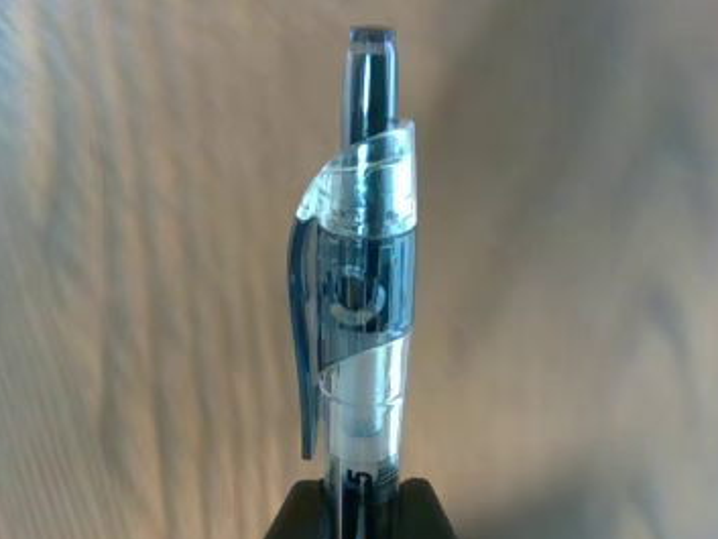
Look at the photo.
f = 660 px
Find the depth of the point at [578, 175]. Tell me briefly. Roughly 27.9cm.
The point at [202, 23] and the point at [259, 456]: which of them is farther from the lens? Answer in a sentence. That would be the point at [259, 456].
what's the real distance the point at [578, 175] to the point at [175, 269]
Tell me briefly. Somewhere around 16.8cm.
Checking: how far is the point at [153, 466] from my camera right now? Tell me briefly. Depth: 25.3cm.
depth check: the point at [70, 88] beyond the point at [501, 452]? (yes/no) No.
Along the viewing direction, how far away is the point at [175, 269]? Tell me briefly. About 23.1cm from the camera.
